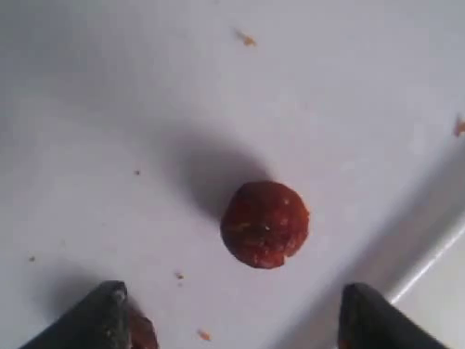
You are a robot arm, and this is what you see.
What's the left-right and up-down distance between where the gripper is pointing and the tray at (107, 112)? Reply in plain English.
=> 4.0 cm left and 4.3 cm up.
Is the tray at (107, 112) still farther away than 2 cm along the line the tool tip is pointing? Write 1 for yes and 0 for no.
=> 1
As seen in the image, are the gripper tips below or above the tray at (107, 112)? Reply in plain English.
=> In the image, the gripper tips are below the tray at (107, 112).
